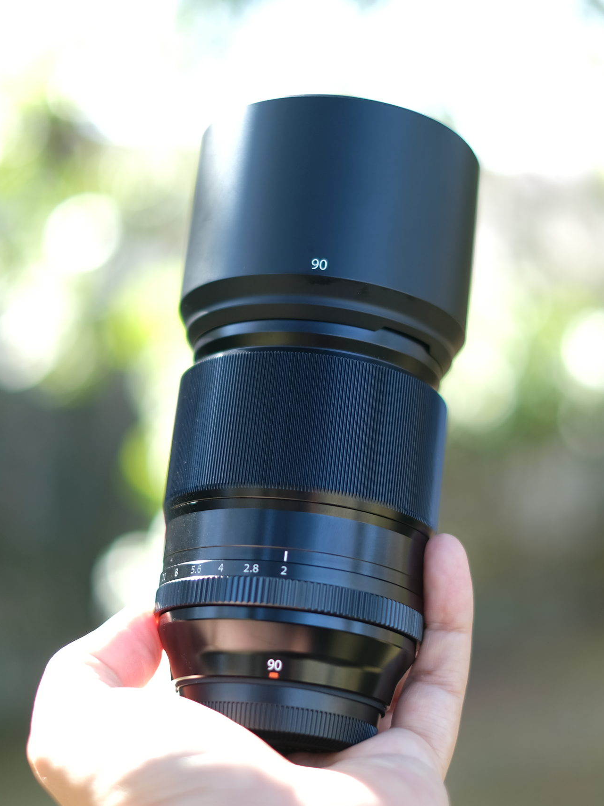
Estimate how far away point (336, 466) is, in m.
0.45
